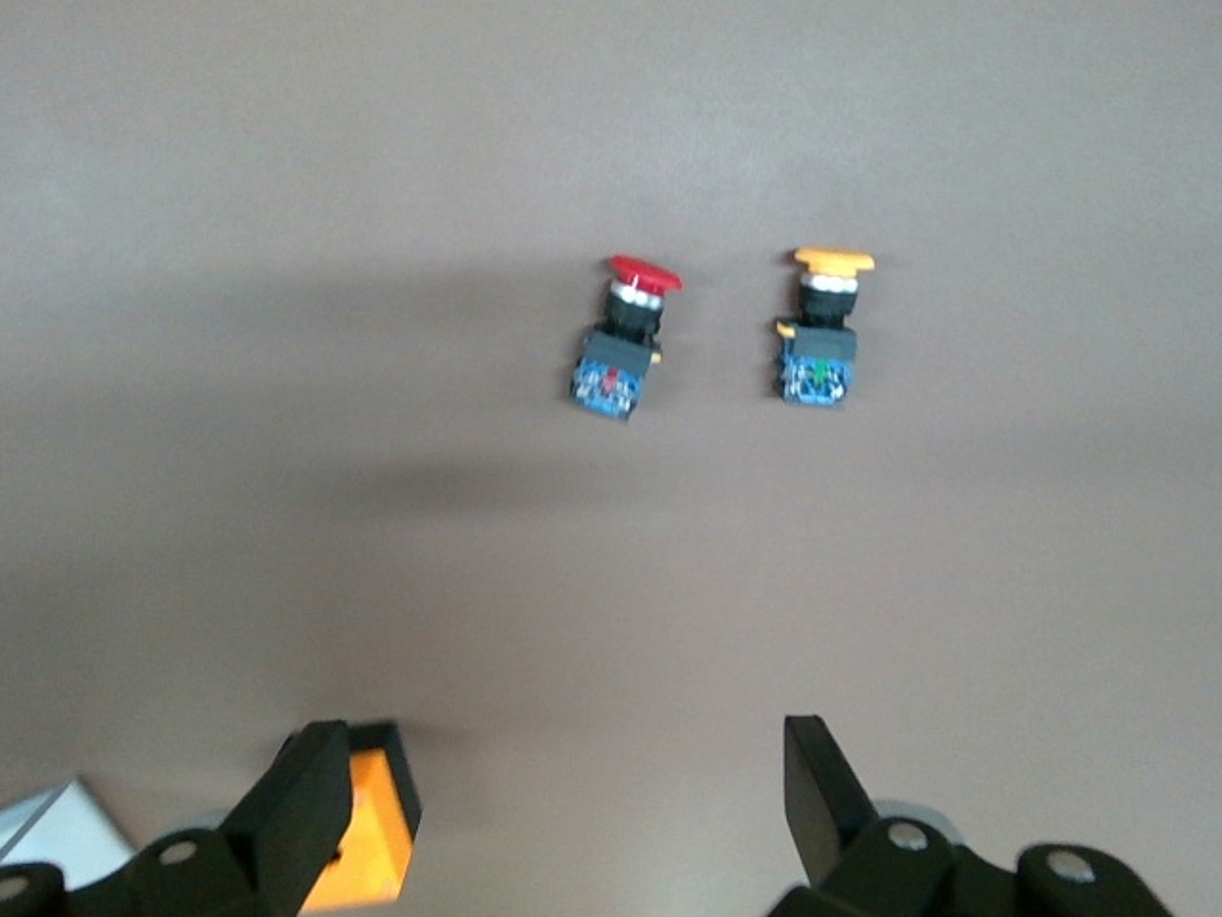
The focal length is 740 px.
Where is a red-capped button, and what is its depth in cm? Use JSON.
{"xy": [634, 272], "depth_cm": 36.0}
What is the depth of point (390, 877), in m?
0.424
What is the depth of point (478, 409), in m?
0.405
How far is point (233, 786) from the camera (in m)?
0.476
